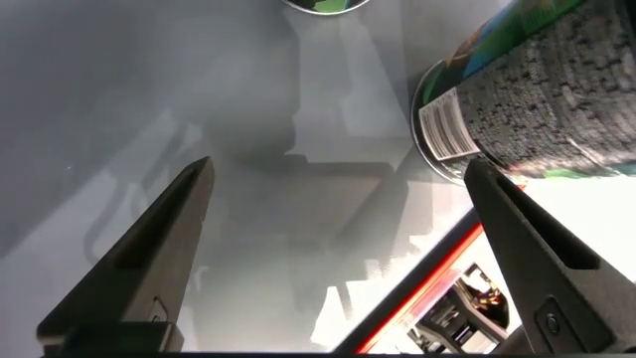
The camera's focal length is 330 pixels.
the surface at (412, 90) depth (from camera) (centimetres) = 16.4
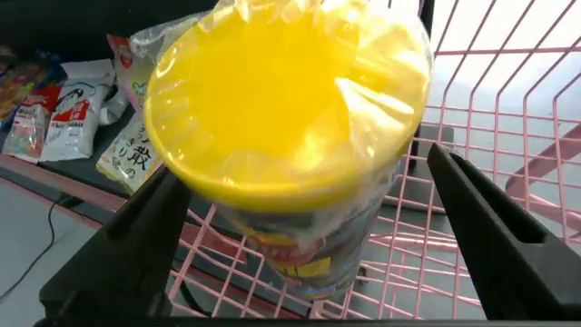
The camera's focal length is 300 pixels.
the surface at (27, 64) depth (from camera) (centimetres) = 77.0
